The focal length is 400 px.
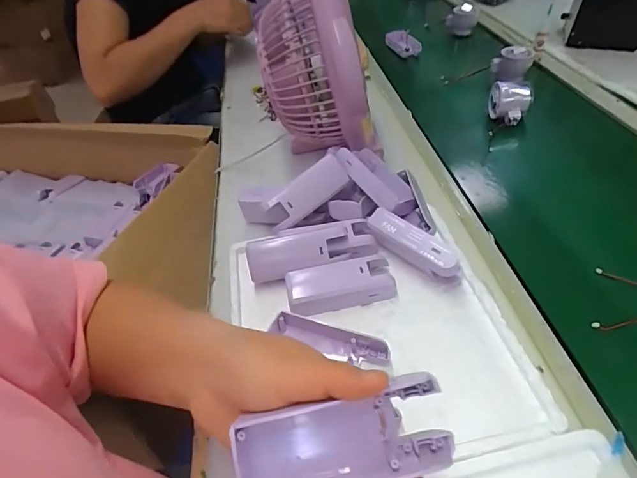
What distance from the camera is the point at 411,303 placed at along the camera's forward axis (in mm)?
404

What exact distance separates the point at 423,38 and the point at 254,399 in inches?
40.66

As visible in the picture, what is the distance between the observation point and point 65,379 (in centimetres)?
28.9

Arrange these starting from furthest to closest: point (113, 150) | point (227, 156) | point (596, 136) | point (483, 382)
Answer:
point (596, 136) → point (113, 150) → point (227, 156) → point (483, 382)

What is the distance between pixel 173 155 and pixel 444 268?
0.62 m

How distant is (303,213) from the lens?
455 millimetres

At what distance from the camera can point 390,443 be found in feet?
0.70

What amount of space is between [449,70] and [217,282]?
100.3 centimetres

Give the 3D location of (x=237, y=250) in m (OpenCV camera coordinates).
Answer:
(-0.097, 0.014, 0.472)

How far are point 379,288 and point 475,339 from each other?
9.8 cm

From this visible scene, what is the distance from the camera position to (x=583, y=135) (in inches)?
36.02

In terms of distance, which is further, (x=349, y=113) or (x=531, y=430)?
(x=349, y=113)

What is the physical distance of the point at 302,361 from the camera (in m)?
0.21

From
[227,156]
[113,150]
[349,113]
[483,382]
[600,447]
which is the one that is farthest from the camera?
[113,150]

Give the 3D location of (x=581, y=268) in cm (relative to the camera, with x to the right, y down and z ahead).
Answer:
(76.9, 8.7, 115.9)

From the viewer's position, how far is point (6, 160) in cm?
84.0

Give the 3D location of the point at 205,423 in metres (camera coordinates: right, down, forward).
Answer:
(-0.065, 0.106, 0.228)

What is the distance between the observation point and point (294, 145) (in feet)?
2.04

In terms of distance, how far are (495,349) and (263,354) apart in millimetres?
233

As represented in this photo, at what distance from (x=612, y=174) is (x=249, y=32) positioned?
2.940ft

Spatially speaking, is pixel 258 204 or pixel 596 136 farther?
pixel 596 136

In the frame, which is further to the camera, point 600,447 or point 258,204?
point 258,204

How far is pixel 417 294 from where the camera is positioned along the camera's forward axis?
1.344 ft
